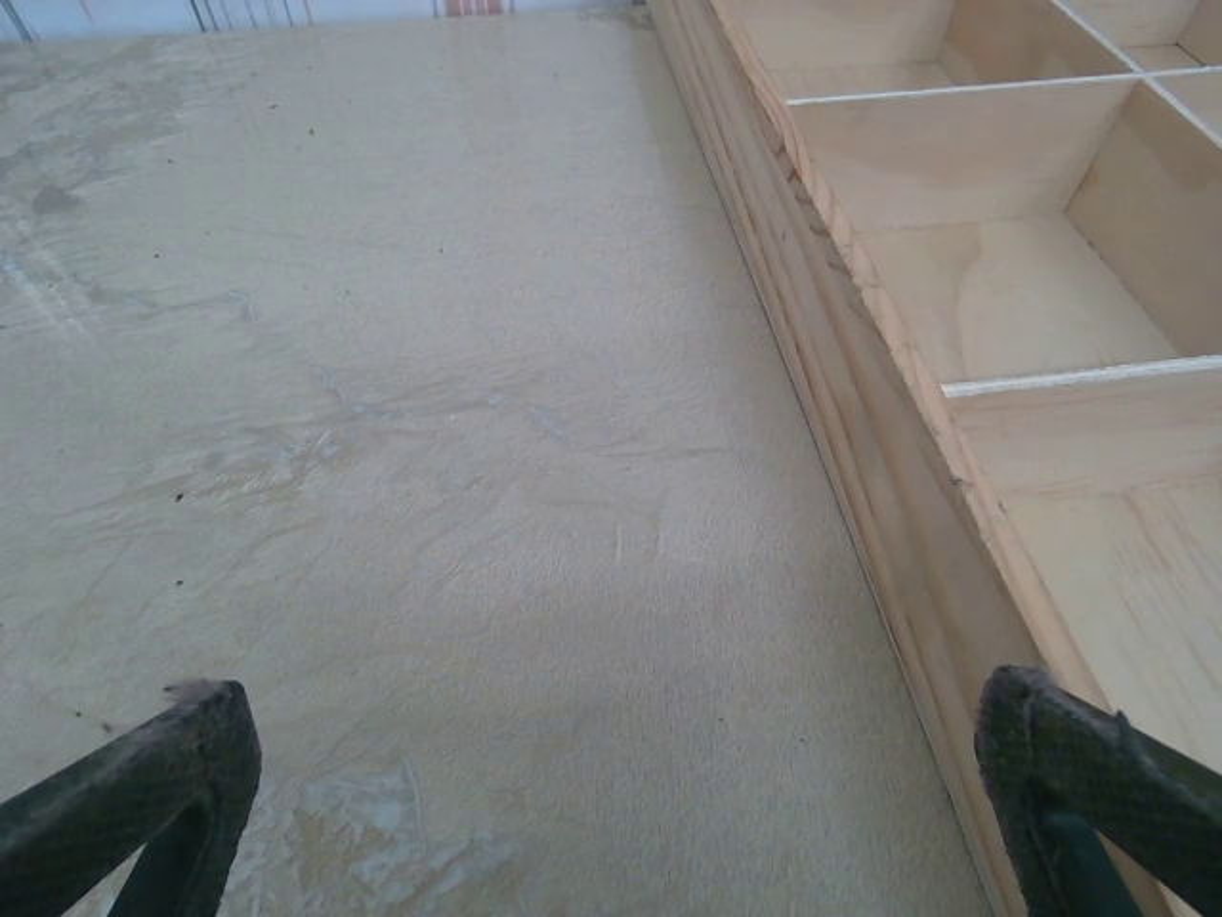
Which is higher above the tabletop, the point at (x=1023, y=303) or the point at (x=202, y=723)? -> the point at (x=202, y=723)
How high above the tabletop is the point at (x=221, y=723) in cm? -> 6.8 cm
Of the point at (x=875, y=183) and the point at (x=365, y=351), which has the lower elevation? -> the point at (x=365, y=351)
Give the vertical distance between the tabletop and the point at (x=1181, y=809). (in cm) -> 8.5 cm
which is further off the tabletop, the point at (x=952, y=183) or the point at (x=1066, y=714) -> the point at (x=1066, y=714)
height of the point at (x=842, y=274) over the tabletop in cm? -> 4.5 cm
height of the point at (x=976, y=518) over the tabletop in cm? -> 4.8 cm
